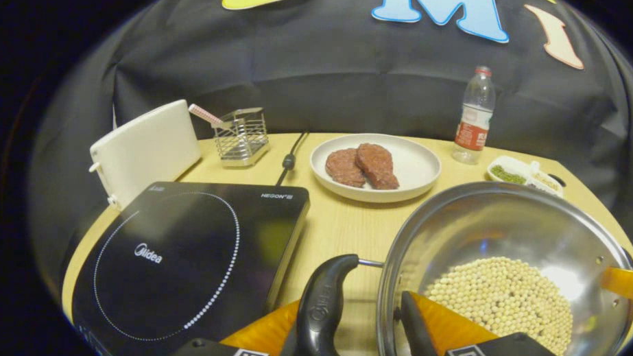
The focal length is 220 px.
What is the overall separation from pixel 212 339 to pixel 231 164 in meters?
0.383

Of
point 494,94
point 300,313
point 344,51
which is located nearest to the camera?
point 300,313

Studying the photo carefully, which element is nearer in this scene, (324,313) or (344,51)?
(324,313)

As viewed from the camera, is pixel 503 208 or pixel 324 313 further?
pixel 503 208

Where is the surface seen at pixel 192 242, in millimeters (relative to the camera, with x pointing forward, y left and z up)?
(180, 123, -64)

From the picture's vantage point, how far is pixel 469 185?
6.95 inches

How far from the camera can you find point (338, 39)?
1.392 feet

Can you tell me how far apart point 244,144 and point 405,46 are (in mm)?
440

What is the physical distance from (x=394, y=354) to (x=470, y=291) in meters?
0.129

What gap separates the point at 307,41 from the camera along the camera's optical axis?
438mm

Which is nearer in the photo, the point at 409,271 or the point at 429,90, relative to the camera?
the point at 409,271

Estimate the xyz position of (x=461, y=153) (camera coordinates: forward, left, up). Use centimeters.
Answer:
(38.0, -29.4, 6.8)

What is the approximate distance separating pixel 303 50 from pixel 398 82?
24.7cm

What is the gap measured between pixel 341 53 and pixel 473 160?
40.7cm

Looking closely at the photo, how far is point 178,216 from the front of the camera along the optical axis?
216 millimetres

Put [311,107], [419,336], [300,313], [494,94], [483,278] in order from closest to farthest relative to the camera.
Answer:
[419,336] → [300,313] → [483,278] → [494,94] → [311,107]

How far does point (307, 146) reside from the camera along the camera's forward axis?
49.5 centimetres

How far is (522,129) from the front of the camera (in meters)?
0.401

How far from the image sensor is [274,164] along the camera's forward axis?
1.421 ft

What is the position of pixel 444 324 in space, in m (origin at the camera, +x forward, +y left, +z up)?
(0.072, -0.062, -0.083)

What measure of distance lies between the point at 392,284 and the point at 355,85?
0.499 m

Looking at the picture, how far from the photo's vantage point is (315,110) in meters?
0.538

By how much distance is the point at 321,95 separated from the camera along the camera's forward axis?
51.3 cm
